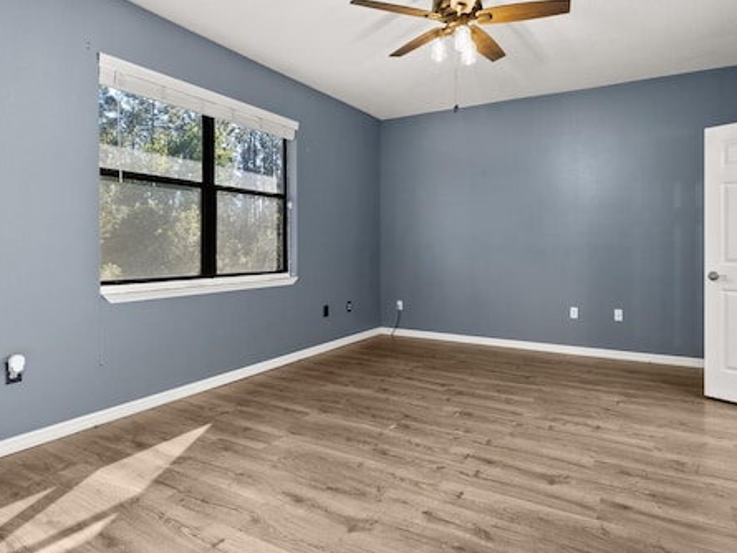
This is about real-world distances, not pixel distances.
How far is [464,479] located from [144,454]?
1.73 m

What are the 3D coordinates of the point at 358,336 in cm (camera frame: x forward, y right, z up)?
(539, -10, -71)

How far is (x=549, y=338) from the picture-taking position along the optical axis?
4.65m

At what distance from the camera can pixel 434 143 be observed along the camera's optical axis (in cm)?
529

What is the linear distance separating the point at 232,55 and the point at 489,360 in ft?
11.9

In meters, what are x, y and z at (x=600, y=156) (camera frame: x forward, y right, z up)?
(4.25, 2.38, 1.23)

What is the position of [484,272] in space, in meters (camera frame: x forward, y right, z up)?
(5.03, 1.36, 0.06)

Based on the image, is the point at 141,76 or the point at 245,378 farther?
the point at 245,378

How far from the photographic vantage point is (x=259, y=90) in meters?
3.99

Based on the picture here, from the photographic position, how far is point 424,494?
2058mm

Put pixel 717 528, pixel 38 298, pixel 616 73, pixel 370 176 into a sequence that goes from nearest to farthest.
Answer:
1. pixel 717 528
2. pixel 38 298
3. pixel 616 73
4. pixel 370 176

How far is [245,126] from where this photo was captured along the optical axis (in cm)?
392

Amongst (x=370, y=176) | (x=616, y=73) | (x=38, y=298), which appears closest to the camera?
(x=38, y=298)

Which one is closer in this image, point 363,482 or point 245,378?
point 363,482

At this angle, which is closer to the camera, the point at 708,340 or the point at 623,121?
the point at 708,340

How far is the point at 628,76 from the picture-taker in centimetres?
393

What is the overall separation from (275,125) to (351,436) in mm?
2850

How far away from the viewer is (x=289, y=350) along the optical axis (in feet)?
14.5

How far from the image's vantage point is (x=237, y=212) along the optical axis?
4007mm

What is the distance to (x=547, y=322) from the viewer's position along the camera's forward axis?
4.65 meters

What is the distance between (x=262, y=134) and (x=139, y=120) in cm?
116

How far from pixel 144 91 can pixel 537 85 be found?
3.49 m

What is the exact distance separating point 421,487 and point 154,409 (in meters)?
2.09
